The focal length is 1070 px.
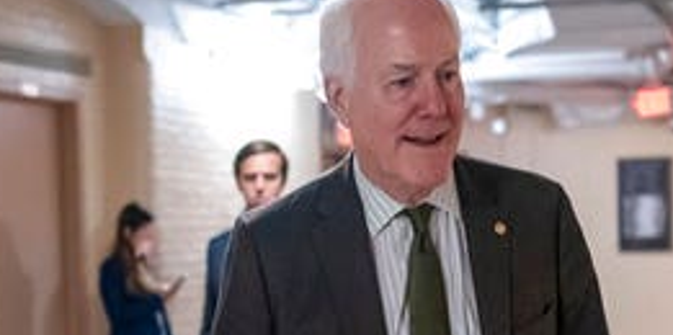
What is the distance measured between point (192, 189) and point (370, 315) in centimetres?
524

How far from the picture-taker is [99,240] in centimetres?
627

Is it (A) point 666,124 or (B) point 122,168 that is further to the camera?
(A) point 666,124

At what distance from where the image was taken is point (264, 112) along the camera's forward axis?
7.64 m

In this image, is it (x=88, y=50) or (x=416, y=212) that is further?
(x=88, y=50)

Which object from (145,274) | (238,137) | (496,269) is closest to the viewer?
(496,269)

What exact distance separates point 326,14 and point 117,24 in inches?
190

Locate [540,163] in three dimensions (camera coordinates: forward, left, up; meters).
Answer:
(11.41, -2.20, 0.05)

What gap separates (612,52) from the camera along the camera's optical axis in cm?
868

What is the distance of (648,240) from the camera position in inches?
427

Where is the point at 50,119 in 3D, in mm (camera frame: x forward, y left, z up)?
(6154, 1519, 252)

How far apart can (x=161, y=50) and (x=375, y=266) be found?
16.4 feet

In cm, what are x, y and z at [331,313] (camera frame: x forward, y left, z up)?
(161, 1, -22)

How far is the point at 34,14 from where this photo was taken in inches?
228

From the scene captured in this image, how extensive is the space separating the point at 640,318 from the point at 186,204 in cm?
596

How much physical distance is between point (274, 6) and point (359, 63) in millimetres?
5202

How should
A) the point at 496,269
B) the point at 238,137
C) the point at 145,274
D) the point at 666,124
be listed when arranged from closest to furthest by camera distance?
the point at 496,269
the point at 145,274
the point at 238,137
the point at 666,124

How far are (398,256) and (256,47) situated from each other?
563 cm

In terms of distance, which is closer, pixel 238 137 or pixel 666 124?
pixel 238 137

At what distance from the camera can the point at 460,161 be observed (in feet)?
5.81

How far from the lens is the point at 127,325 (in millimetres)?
5915

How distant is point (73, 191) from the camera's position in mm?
6174

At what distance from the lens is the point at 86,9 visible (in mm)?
6211
